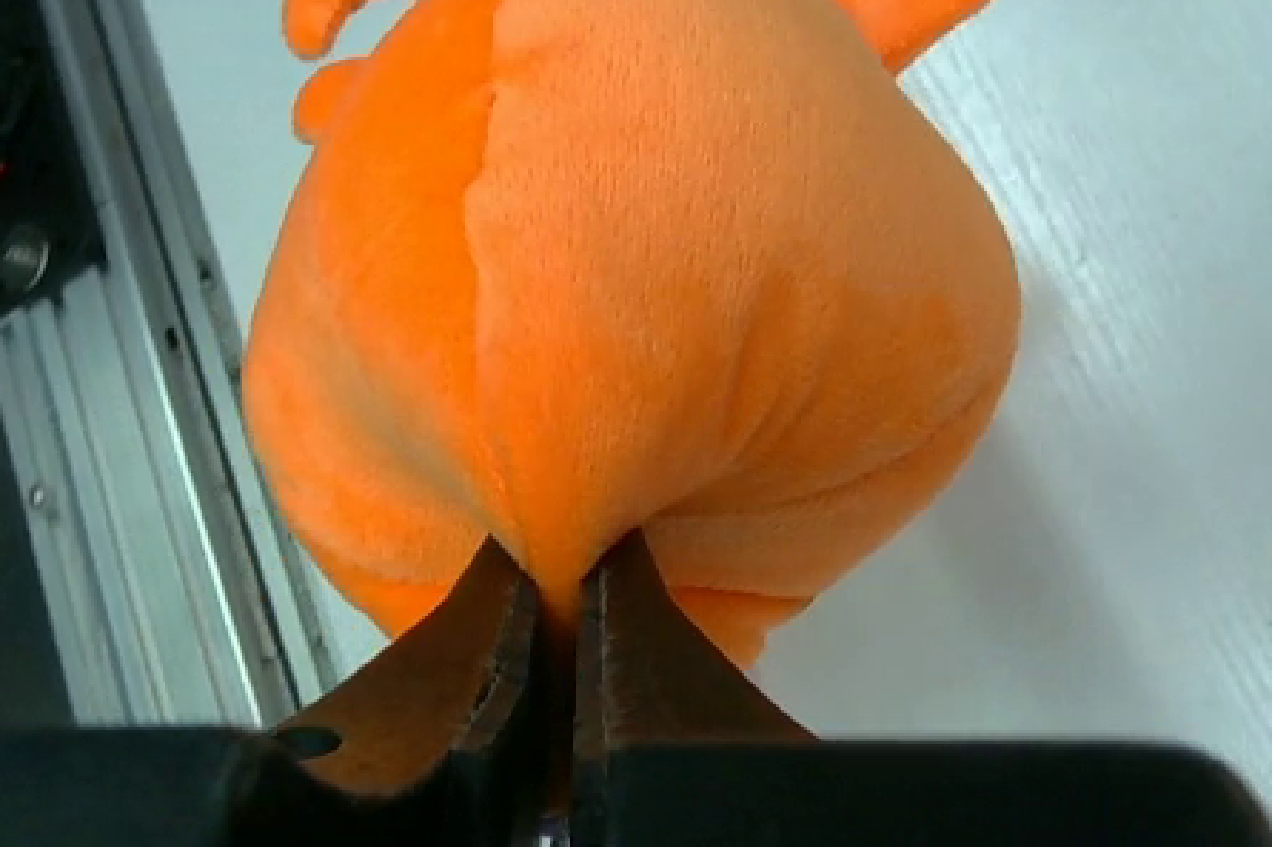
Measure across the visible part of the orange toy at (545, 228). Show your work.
True size ≈ 9.4 cm
Endpoints: (291, 208), (1013, 267)
Size in pixels = √((1013 - 291)² + (267 - 208)²) = 724 px
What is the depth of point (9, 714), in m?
0.47
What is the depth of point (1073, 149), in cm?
33.0
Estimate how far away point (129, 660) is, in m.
0.45
